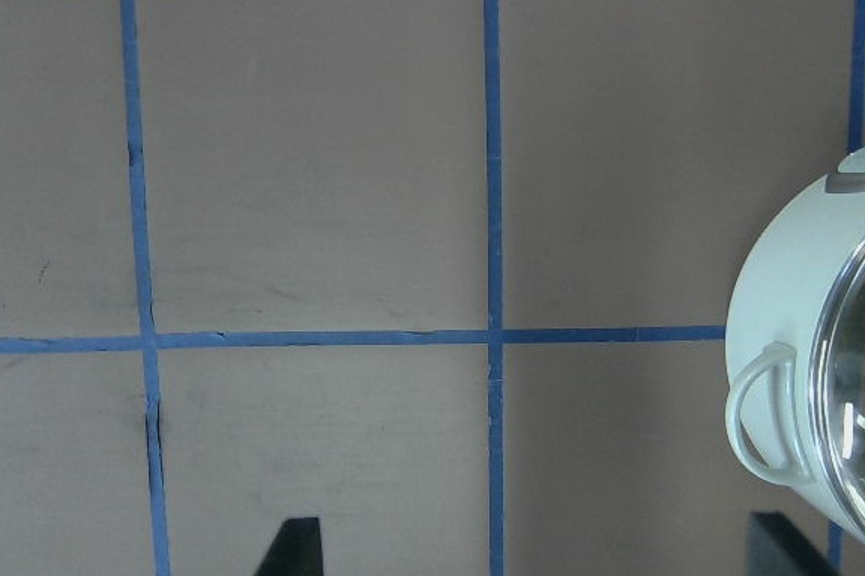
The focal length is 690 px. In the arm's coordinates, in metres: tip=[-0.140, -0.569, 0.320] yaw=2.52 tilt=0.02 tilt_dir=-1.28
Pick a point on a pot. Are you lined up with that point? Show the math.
Pot: pixel (786, 296)
Going straight down, the gripper lands at: (500, 322)
Error right in the image ~ 0.153 m
Error up in the image ~ 0.028 m
Image right, in the arm's axes = (cos(yaw), sin(yaw)) = (cos(2.52), sin(2.52)) = (-0.813, 0.582)
Image up, in the arm's axes = (-sin(yaw), cos(yaw)) = (-0.582, -0.813)
Move = error right * image right + error up * image up = 0.153 * (-0.813, 0.582) + 0.028 * (-0.582, -0.813) = (-0.141, 0.066) m
New position = tip + move = (-0.140, -0.569) + (-0.141, 0.066) = (-0.281, -0.503) m
Distance to move = sqrt((-0.141)**2 + 0.066**2) = 0.156 m
Lined up (within 0.02 m)? 0.156 >= 0.02, so no
